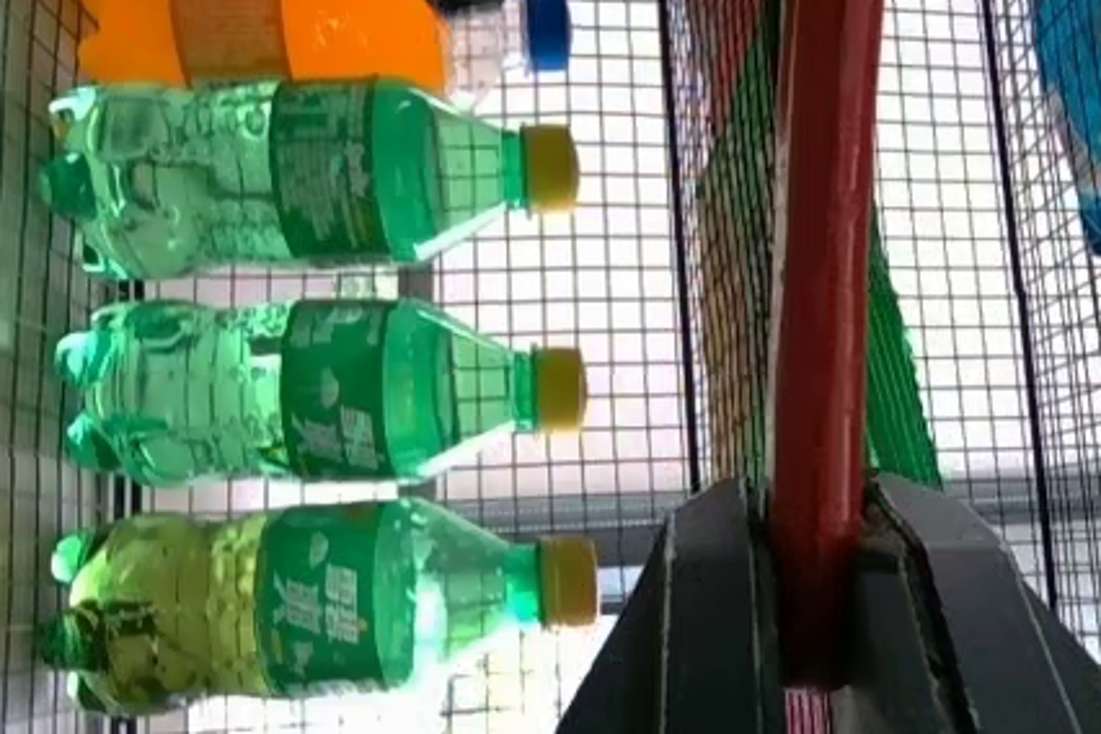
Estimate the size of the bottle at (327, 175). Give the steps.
Real size ≈ 16.3 cm
Edges: (42, 186), (576, 166)
Apparent size = √((576 − 42)² + (186 − 166)²) = 534 px
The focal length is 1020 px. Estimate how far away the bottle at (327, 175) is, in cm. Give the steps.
Distance from the camera = focal length × real size / apparent size = 1020 × 16.3 / 534 = 31.1 cm
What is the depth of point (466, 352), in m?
0.334
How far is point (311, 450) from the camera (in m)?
0.317
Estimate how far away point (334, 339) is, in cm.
31.7
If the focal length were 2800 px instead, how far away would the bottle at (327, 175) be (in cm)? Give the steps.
Distance from the camera = focal length × real size / apparent size = 2800 × 16.3 / 534 = 85.5 cm
